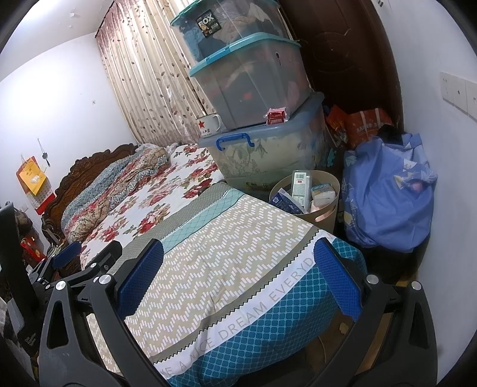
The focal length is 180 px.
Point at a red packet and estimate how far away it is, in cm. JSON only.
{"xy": [276, 115], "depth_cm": 53.2}
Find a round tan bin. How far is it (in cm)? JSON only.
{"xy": [325, 214], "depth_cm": 44.1}
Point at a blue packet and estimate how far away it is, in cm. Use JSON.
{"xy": [285, 202], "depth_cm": 48.6}
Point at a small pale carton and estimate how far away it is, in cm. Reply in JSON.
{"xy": [323, 192], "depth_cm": 45.3}
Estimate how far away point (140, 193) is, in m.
1.35
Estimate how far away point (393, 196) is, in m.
0.49
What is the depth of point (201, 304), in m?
0.30
